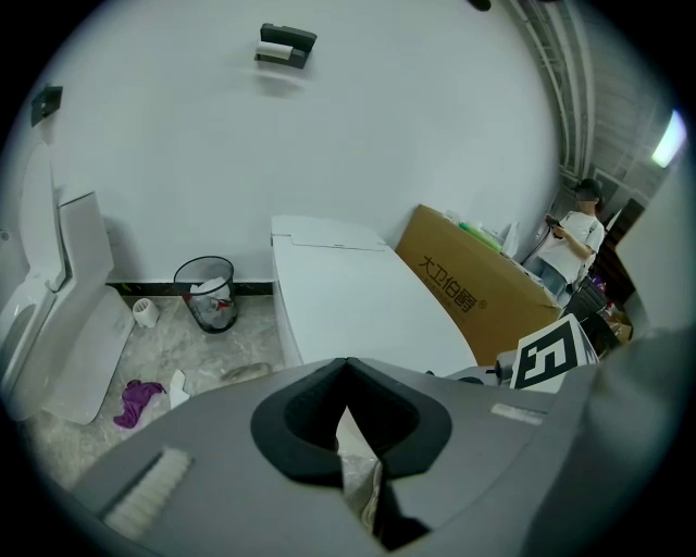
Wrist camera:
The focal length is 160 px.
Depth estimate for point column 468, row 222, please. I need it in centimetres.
83
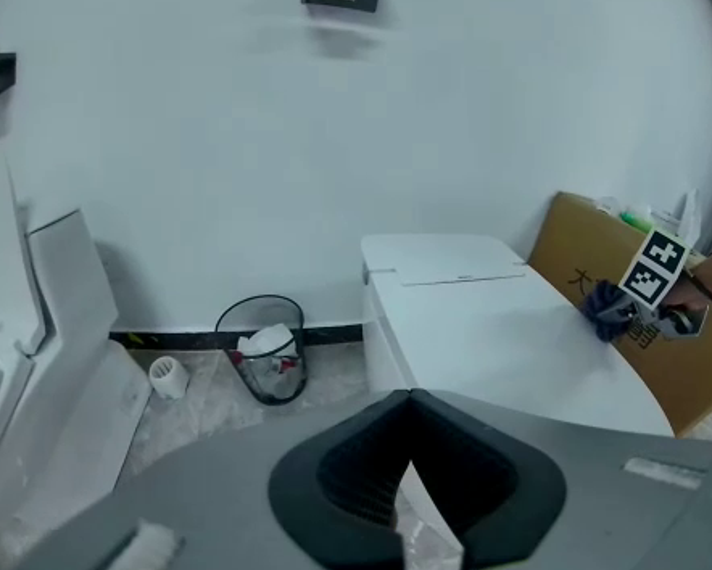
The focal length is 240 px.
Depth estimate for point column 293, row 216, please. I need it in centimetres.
65
